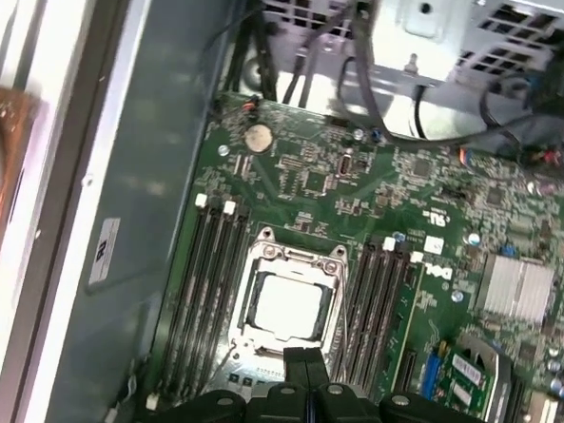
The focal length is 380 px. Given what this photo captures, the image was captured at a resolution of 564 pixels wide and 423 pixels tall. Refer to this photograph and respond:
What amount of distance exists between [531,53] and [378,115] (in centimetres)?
11.3

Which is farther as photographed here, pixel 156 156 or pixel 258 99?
pixel 258 99

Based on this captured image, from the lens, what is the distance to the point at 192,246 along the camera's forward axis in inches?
10.88

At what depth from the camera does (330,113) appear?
29.5 cm

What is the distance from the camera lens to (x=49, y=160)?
12.02 inches

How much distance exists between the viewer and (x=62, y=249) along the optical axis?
13.1 cm

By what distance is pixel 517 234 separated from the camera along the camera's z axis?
279 millimetres

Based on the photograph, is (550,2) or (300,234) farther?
(300,234)

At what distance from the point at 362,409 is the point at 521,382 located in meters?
0.245

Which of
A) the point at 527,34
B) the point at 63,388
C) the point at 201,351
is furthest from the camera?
the point at 201,351

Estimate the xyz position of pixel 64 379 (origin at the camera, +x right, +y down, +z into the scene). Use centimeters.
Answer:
(-9.2, 7.1, 15.8)

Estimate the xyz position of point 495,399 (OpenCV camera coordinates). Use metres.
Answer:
(0.120, 0.106, 0.209)

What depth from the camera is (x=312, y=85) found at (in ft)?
0.972

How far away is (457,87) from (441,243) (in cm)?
12.3

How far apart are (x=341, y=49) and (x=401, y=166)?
4.06 inches

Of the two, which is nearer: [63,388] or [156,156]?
[63,388]

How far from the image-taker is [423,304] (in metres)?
0.278

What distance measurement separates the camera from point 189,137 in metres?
0.257

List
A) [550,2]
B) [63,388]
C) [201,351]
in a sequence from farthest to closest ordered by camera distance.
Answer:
[201,351] > [550,2] > [63,388]

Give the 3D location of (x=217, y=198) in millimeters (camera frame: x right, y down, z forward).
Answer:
(-45, -9, 263)

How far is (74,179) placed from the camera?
0.428 ft

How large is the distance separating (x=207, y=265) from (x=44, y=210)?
0.157 meters

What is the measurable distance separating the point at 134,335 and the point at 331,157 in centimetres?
18.5
